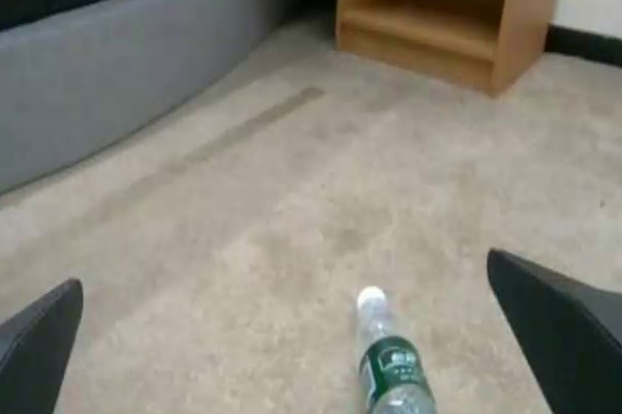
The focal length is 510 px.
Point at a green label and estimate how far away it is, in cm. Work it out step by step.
Pixel: (394, 383)
Edges: (362, 379), (420, 359)
Apparent size = √((420 - 362)² + (379 - 359)²) = 61 px
Physical size ≈ 5.2 cm
Depth = focal length · physical size / apparent size = 510 · 5.2 / 61 = 43.5 cm
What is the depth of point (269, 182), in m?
0.808
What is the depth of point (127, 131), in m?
0.929
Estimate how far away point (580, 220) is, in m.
0.714
